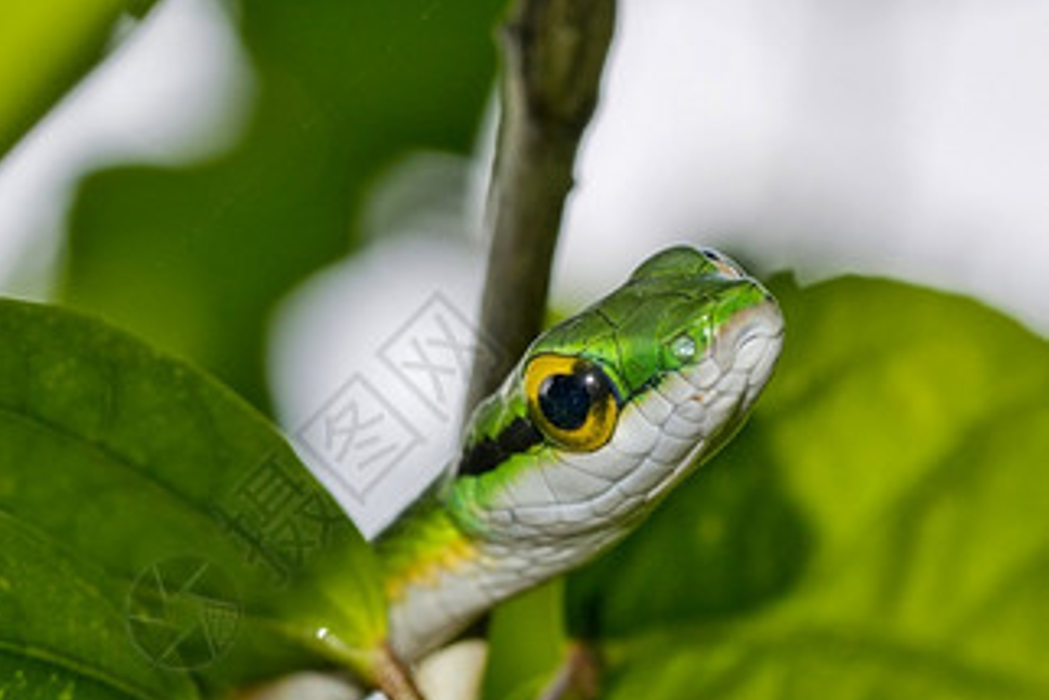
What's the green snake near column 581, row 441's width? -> Roughly 0.012 m.
